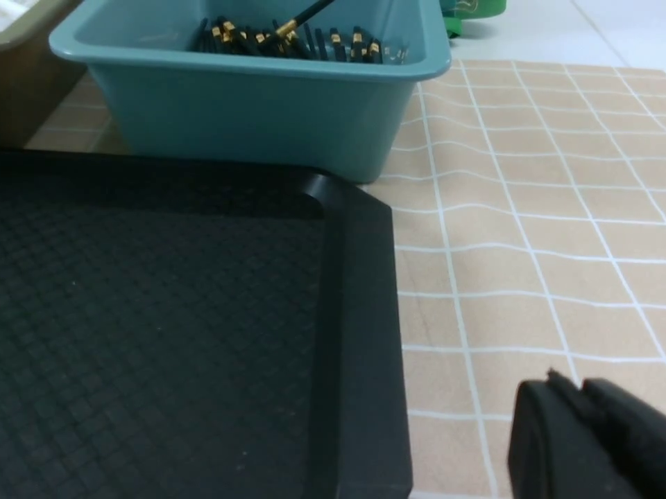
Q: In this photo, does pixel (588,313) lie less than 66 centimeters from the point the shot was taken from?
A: Yes
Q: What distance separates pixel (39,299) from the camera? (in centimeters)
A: 31.5 centimeters
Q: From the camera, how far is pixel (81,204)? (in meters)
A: 0.379 meters
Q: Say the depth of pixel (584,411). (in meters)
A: 0.095 meters
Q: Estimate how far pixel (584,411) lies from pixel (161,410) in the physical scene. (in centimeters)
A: 20.6 centimeters
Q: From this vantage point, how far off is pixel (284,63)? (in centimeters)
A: 34.0 centimeters
